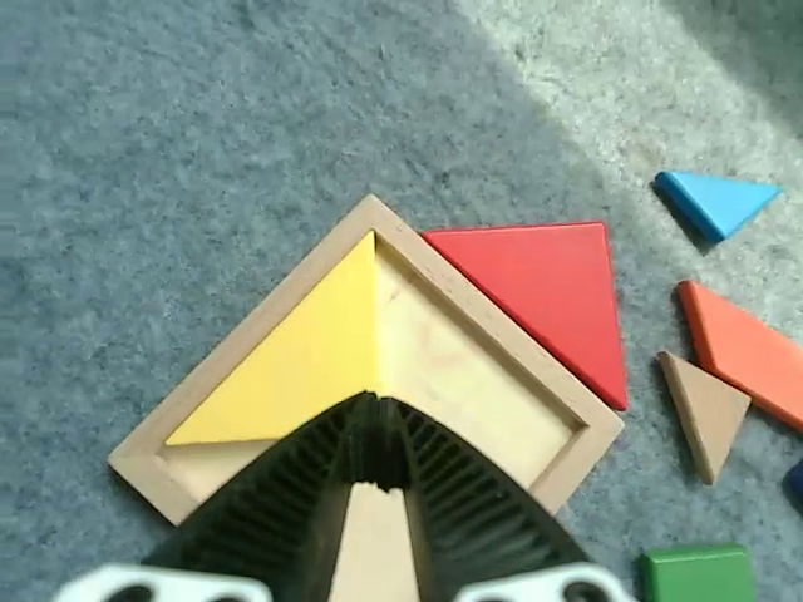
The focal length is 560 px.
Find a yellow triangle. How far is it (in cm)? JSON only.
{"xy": [295, 369], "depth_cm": 18.8}
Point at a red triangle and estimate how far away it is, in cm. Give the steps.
Pixel: (552, 289)
Opposite edges: (519, 324), (607, 227)
Apparent size = sqrt((607 - 519)**2 + (324 - 227)**2) = 131 px
True size ~ 5.0 cm
Depth = focal length * true size / apparent size = 560 * 5.0 / 131 = 21.4 cm
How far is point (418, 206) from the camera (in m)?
0.211
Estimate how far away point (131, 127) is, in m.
0.204
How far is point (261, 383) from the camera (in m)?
0.186
